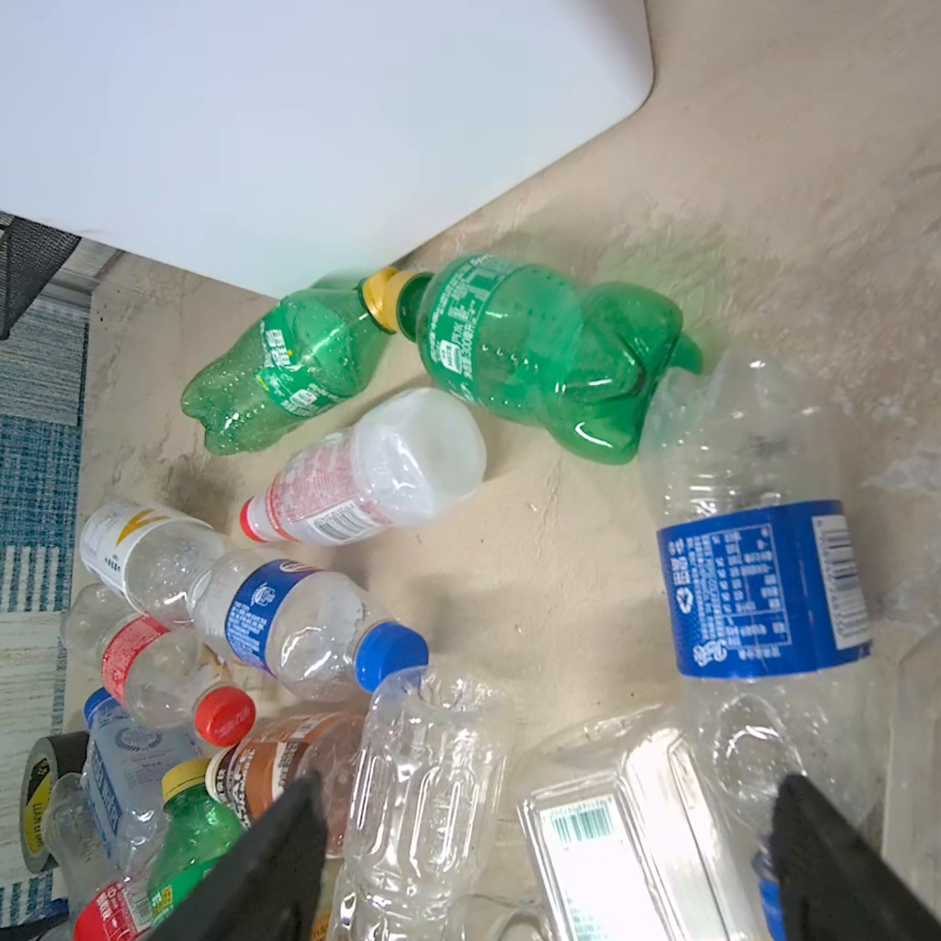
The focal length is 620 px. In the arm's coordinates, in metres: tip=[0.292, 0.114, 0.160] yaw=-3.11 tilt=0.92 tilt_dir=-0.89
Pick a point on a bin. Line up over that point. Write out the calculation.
Bin: at (154, 63)
Spot straight below the gripper: (758, 729)
Offset right in the image ≈ -0.163 m
Offset up in the image ≈ 0.210 m
Image right, in the arm's axes = (cos(yaw), sin(yaw)) = (cos(-3.11), sin(-3.11)) = (-1.000, -0.032)
Image up, in the arm's axes = (-sin(yaw), cos(yaw)) = (0.032, -1.000)
Move = offset right * image right + offset up * image up = -0.163 * (-1.000, -0.032) + 0.210 * (0.032, -1.000) = (0.170, -0.205) m
New position = tip + move = (0.292, 0.114) + (0.170, -0.205) = (0.462, -0.091) m
Length of the move = sqrt(0.170^2 + (-0.205)^2) = 0.266 m
Lined up before moving (within 0.02 m)? 0.266 >= 0.02, so no
